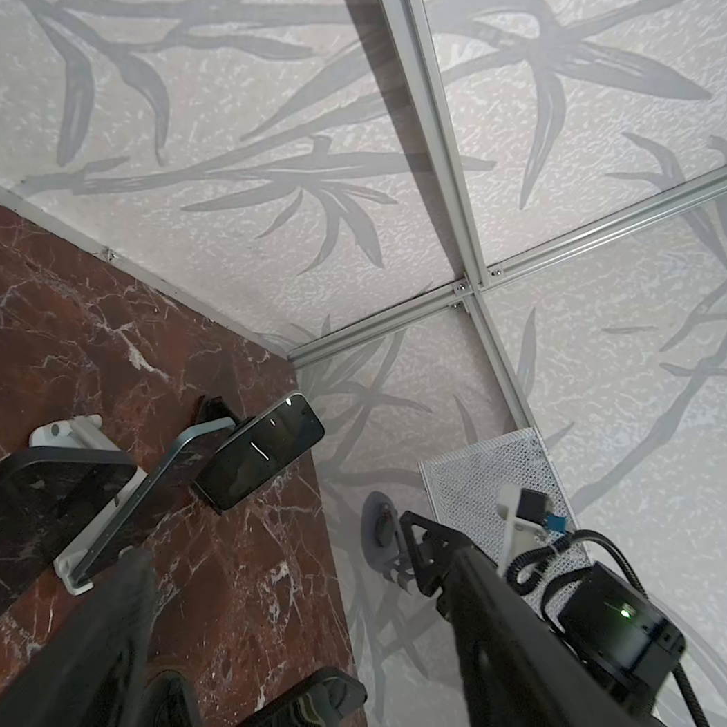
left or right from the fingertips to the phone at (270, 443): left
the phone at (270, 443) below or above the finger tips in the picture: above
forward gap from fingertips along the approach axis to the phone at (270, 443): 34.0 centimetres
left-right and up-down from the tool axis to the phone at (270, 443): left by 3.1 centimetres, then down by 26.7 centimetres
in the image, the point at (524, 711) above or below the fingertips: below
